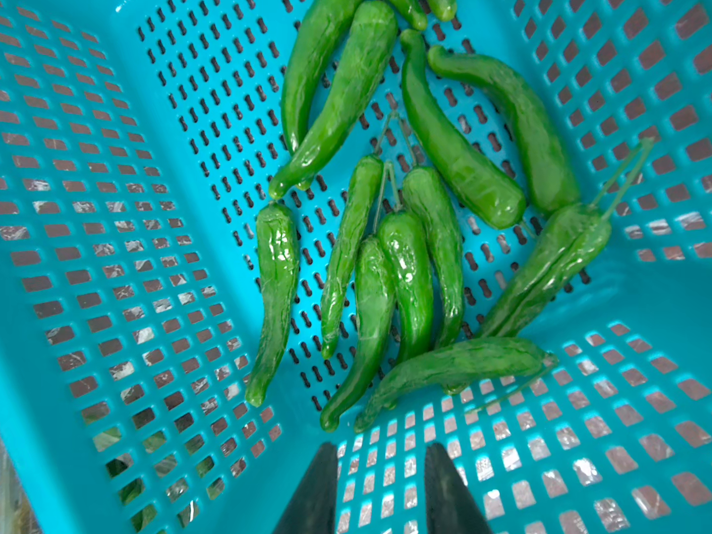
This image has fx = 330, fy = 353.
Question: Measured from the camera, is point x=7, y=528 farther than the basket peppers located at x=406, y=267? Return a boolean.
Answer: true

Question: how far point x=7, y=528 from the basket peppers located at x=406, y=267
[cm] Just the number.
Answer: 39.0

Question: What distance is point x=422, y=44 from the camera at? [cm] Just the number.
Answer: 16.4

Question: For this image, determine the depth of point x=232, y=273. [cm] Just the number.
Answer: 20.9

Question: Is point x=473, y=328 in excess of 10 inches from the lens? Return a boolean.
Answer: false

